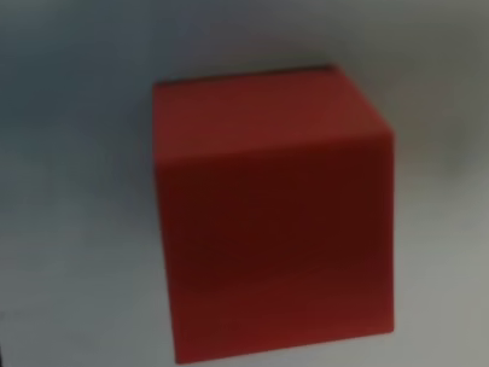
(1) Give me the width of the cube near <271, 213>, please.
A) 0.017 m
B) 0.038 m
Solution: B) 0.038 m
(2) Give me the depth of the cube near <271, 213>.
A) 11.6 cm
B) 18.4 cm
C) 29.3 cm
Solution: A) 11.6 cm
